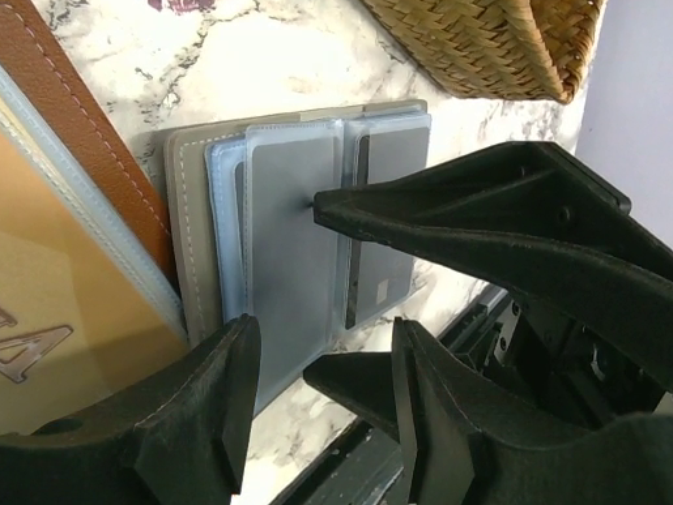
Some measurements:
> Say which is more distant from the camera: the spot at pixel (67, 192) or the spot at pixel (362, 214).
spot at pixel (362, 214)
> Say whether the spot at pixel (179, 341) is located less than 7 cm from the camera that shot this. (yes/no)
no
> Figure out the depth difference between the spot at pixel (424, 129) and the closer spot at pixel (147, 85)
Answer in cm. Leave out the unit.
10.0
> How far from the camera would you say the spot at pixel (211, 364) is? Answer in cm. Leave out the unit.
10.5
